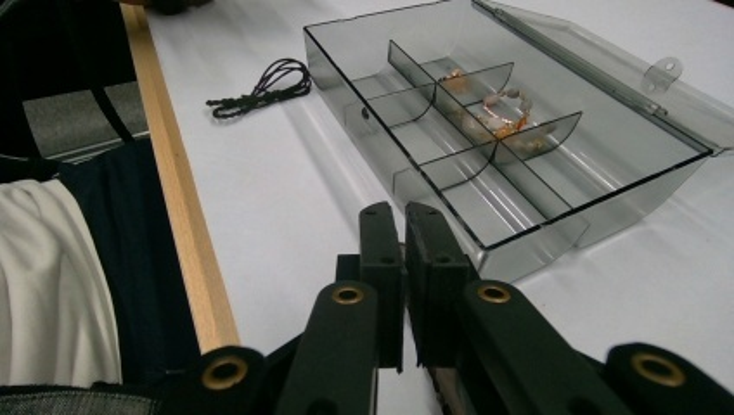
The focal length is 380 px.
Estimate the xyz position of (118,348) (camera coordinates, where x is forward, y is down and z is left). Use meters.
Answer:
(0.231, 0.088, 0.153)

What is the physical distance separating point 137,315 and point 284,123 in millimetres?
157

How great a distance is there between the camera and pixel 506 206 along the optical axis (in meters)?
0.194

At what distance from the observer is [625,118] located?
0.617ft

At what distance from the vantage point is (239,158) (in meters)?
0.219

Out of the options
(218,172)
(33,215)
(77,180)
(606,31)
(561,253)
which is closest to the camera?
(561,253)

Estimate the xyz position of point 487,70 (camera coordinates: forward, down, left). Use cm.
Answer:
(23.7, -8.7, -7.6)

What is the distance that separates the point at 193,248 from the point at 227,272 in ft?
0.133

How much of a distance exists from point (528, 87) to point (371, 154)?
0.383 feet

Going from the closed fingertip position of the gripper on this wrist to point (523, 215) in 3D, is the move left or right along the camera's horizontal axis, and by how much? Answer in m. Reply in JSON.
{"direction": "right", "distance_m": 0.070}

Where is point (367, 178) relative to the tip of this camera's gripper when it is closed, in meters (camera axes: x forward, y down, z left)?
(0.098, -0.022, 0.008)

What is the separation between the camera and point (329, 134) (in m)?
0.235

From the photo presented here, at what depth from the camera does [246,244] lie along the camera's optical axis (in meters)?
0.181

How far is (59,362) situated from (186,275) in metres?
0.092

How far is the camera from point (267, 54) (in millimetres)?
296

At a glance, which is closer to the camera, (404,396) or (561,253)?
(404,396)

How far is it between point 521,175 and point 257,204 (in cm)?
13.4

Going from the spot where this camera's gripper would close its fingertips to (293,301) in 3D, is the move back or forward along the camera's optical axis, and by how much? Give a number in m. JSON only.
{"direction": "forward", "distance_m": 0.050}

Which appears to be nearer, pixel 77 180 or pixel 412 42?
pixel 412 42

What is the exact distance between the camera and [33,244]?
0.238 metres

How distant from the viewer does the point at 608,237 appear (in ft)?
0.610

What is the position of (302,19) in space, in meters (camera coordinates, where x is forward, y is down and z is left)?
(0.337, -0.169, 0.058)

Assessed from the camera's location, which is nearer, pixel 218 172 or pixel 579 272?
pixel 579 272

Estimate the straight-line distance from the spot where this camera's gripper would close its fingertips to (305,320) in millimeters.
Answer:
69

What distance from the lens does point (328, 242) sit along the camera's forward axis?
18.2 centimetres

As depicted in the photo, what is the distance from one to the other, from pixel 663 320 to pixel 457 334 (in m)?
0.140

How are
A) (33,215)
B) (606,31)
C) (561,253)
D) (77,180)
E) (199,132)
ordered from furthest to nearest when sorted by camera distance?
(606,31) → (77,180) → (33,215) → (199,132) → (561,253)
